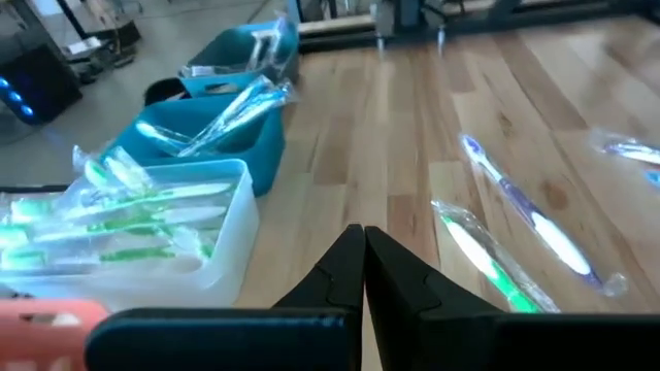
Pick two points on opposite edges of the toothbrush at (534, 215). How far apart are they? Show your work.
Physical span ≈ 19.0 cm
Edge pixels: (464, 150), (618, 293)
Span in pixels = sqrt((618 - 464)^2 + (293 - 150)^2) = 210 px
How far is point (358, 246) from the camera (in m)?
0.087
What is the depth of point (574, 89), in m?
0.436
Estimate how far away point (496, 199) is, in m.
0.322
